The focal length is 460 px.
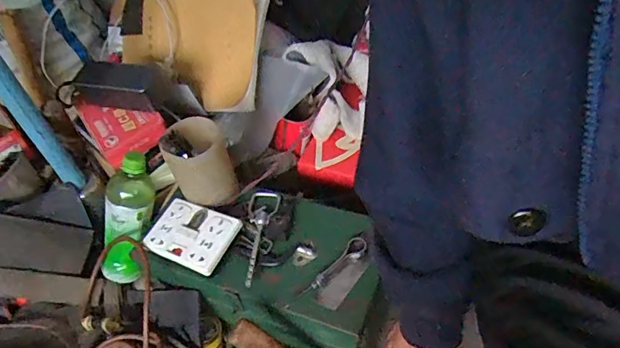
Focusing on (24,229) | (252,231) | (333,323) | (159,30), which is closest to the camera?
(333,323)

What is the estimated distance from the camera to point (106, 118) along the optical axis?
675 millimetres

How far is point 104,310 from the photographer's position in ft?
2.18

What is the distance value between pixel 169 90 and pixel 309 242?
344 millimetres

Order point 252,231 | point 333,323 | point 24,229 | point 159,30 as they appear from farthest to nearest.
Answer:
point 159,30 → point 24,229 → point 252,231 → point 333,323

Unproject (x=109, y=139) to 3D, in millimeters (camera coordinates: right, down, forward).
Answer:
(-287, -50, 653)

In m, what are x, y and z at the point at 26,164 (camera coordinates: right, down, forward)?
(-0.473, -0.016, 0.760)

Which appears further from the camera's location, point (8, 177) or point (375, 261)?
point (8, 177)

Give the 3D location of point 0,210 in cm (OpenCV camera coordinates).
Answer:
(-46.8, 5.5, 69.1)

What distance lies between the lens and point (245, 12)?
0.73 meters

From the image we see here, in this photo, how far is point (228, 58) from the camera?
2.461 feet

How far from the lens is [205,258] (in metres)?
0.57

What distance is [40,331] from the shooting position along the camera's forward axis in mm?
638

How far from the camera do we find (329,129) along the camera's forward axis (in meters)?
0.76

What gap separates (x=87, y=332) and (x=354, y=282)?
388 millimetres

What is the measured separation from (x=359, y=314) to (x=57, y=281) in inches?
17.72

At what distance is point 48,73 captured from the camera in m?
0.77

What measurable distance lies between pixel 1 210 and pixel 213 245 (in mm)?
362

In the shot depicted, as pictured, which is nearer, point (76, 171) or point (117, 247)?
point (117, 247)

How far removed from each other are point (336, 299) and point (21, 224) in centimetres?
49.2

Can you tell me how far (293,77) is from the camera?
0.74 metres

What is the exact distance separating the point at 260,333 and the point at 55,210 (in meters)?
0.42
